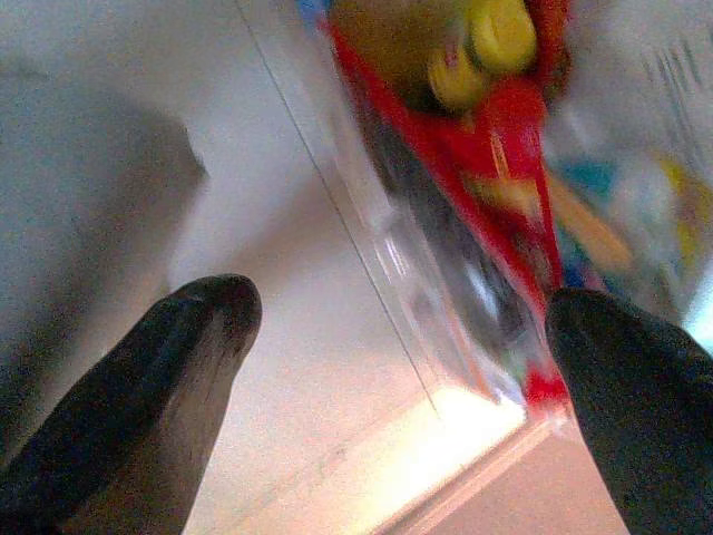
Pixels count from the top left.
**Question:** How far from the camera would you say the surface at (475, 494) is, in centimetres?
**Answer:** Maybe 59.8 cm.

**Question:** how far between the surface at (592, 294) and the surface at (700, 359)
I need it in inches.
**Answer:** Around 1.0 in, point to point.

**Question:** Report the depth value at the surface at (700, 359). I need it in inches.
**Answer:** About 2.6 in from the camera.

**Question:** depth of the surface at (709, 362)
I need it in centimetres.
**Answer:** It's 6.6 cm away.

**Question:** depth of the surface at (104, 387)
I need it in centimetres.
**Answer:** Approximately 6.1 cm.

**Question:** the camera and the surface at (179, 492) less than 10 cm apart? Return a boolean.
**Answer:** True

